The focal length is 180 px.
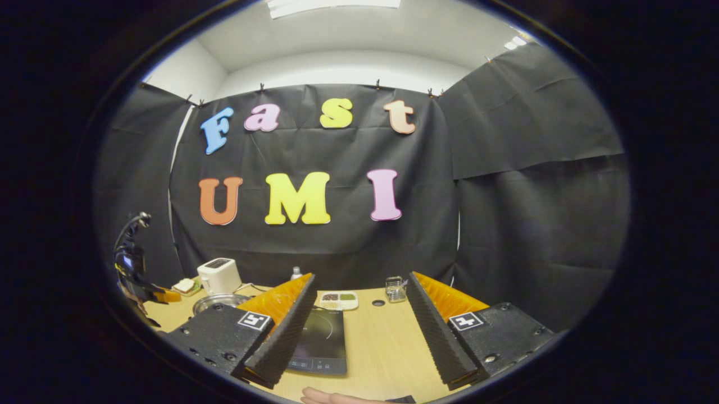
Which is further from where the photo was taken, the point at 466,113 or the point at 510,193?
the point at 466,113

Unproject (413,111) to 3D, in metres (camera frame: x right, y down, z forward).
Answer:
(0.364, -0.751, 1.051)

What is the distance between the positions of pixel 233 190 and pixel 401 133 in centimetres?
108.1

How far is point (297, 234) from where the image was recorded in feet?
2.948

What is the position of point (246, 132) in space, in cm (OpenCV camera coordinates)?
(-71.5, -52.8, 86.4)

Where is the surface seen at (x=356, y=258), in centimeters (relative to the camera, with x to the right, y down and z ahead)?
(-2.6, 31.1, 91.8)

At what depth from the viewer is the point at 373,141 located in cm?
99.3

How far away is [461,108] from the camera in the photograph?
81.7 cm

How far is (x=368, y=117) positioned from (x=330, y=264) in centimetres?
102.4

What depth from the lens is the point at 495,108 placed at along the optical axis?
1.829 ft

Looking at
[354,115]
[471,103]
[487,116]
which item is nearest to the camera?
[487,116]

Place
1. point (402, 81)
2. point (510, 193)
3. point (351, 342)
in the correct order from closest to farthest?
point (351, 342) → point (510, 193) → point (402, 81)

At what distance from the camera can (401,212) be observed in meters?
0.960

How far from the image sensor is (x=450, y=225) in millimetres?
946

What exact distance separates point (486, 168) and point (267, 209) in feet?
3.820

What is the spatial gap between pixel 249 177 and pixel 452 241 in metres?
1.242

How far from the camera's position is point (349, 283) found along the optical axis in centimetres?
90.3

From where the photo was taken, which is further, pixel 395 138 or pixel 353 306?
pixel 395 138

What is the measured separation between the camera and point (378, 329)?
45.9 cm

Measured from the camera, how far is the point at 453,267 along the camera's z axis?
93.3cm

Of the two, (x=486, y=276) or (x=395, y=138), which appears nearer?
(x=486, y=276)

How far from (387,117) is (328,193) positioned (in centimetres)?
67.4

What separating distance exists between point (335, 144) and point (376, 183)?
35.2 centimetres
